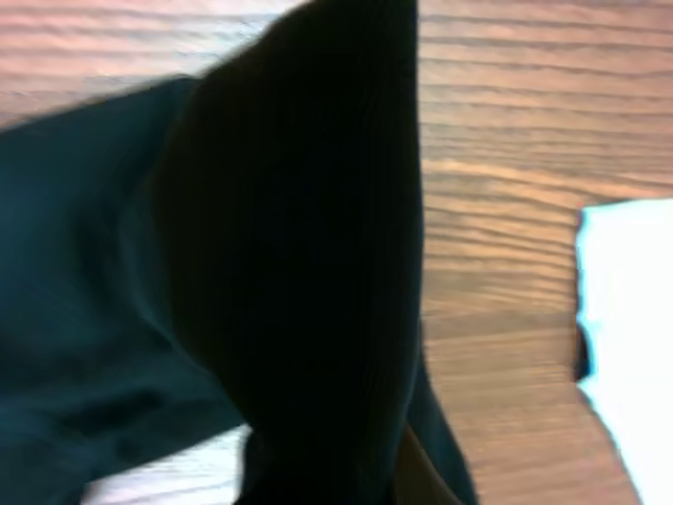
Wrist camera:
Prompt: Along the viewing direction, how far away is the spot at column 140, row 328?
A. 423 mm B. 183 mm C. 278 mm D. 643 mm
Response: B

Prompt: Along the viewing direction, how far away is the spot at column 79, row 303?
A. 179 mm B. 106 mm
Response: A

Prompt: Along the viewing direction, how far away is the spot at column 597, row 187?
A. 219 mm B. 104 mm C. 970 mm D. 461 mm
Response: A

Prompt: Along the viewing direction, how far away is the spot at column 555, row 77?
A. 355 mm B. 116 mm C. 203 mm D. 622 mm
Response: C

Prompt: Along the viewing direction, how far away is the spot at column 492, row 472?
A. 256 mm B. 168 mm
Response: A

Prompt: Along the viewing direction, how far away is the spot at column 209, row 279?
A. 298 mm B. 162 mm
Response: B

